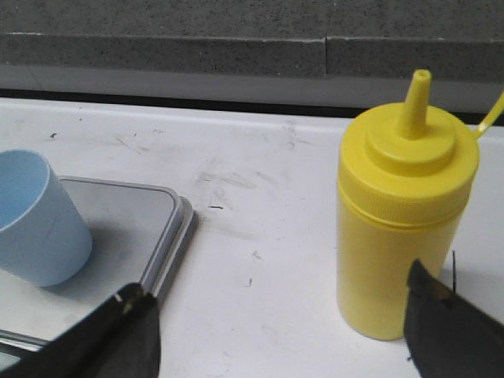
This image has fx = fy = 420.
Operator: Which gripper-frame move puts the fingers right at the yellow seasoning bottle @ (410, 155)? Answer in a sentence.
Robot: Head 2.2 inches right, 1.0 inches up and 2.8 inches forward.
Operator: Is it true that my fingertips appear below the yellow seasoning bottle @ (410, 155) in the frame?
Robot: Yes.
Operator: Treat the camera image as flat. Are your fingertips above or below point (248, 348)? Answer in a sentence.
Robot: The fingertips appear above point (248, 348) in the camera image.
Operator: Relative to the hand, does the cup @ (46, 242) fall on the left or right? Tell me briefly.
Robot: Looks like left.
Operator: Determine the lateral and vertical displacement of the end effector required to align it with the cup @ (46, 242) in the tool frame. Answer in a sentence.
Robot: To center the cup @ (46, 242) on the tool axis, the gripper moves 5.9 inches left and 2.2 inches down.
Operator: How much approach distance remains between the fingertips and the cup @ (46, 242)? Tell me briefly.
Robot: 5.9 inches from the fingertips.
